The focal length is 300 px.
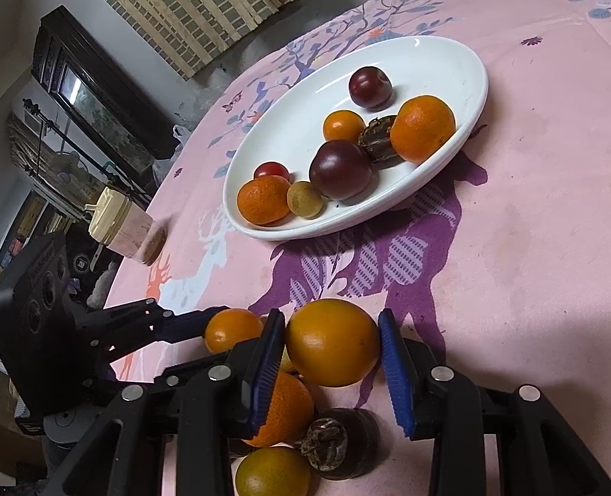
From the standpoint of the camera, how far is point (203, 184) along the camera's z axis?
1.412 ft

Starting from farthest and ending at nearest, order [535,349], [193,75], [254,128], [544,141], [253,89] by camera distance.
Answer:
[193,75], [253,89], [254,128], [544,141], [535,349]

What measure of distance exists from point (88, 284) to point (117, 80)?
132.67 inches

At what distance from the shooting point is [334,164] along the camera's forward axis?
7.15 inches

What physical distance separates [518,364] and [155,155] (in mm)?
1839

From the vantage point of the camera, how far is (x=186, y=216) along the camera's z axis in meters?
0.409

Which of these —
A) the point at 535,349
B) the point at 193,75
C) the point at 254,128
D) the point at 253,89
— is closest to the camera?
the point at 535,349

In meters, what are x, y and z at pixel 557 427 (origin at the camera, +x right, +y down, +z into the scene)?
(0.062, 0.046, 0.044)

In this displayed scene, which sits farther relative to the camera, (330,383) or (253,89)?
(253,89)

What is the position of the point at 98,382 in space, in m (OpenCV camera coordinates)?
(-0.126, 0.080, 0.135)

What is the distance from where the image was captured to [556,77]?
13.7cm

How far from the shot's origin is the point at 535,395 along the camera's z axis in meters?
0.058

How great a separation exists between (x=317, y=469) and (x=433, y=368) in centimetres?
7.9

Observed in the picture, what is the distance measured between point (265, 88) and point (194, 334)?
46.7 centimetres

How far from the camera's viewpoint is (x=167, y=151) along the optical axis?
1547 millimetres

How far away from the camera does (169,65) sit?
1141 mm

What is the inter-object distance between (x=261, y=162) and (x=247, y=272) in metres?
0.130

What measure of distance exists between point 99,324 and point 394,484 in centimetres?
20.7

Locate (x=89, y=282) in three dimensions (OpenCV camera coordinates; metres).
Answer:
(-3.131, 0.514, 3.480)

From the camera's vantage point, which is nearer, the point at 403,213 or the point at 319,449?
the point at 319,449

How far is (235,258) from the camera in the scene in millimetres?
272

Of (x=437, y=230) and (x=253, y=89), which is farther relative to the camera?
(x=253, y=89)

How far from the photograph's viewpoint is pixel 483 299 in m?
0.122
